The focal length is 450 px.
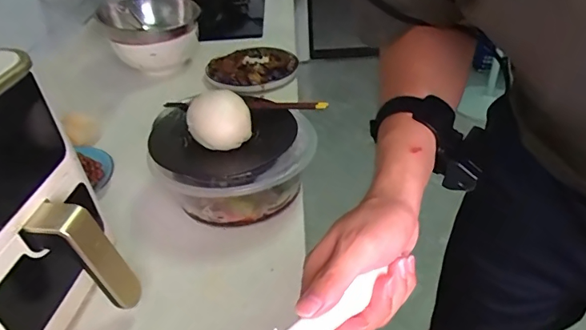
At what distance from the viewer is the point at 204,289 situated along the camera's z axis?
565mm

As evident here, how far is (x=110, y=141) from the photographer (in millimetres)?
924

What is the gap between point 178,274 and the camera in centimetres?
58.6

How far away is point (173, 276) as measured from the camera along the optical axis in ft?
1.916

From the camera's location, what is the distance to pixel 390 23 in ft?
1.412

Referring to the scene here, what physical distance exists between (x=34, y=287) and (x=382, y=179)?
0.368m

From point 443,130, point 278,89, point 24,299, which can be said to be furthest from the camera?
point 278,89

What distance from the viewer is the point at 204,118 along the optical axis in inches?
24.72

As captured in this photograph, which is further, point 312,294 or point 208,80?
point 208,80

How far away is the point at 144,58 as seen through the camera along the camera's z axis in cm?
103.7

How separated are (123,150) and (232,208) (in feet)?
1.507

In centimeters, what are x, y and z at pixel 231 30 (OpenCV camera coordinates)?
(-19.5, -43.1, 147.5)

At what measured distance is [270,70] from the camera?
1.015 metres

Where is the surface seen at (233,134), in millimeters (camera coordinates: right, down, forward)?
(-82, -42, 632)

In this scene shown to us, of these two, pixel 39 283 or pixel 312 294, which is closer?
pixel 312 294

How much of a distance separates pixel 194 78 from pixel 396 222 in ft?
3.137

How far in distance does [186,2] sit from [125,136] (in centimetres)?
38.5

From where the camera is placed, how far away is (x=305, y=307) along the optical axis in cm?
30.1

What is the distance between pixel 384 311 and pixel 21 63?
1.292 ft

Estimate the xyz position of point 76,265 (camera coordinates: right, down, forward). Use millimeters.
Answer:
(-245, 114, 521)

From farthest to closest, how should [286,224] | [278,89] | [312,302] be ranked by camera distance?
1. [278,89]
2. [286,224]
3. [312,302]

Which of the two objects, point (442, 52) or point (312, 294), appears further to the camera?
point (442, 52)

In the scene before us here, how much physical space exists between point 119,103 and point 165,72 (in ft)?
0.430
